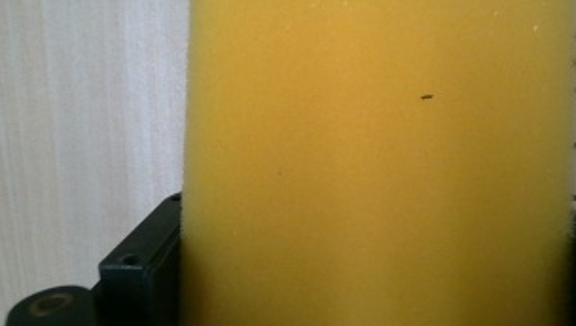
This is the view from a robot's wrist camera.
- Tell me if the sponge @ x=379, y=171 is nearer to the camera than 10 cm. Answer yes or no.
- Yes.
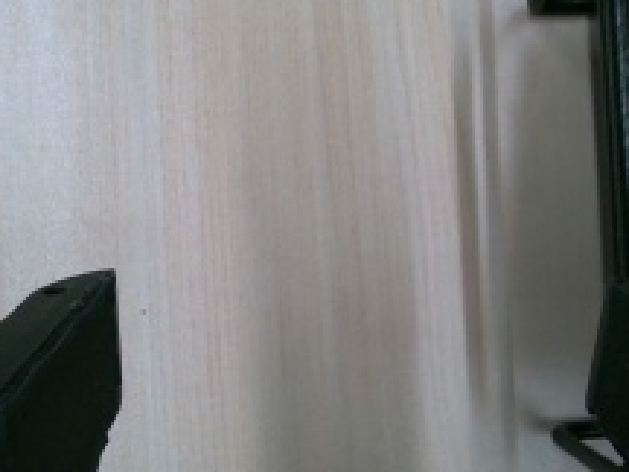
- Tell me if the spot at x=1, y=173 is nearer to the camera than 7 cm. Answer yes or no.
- No.
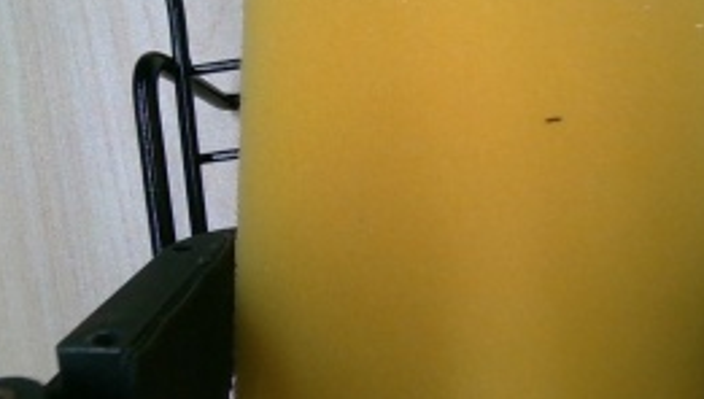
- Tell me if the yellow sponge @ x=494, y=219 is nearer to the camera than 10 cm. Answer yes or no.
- Yes.
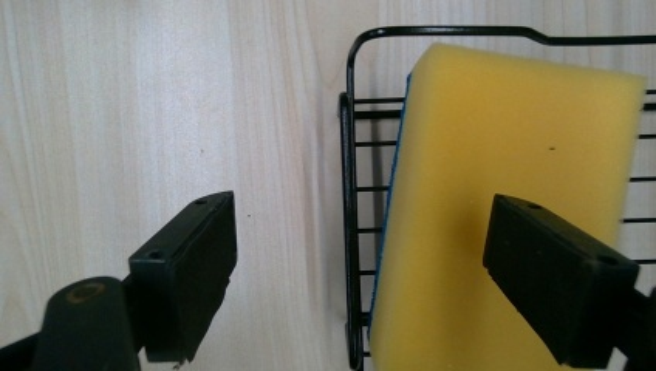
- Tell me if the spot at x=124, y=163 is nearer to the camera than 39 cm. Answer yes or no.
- Yes.
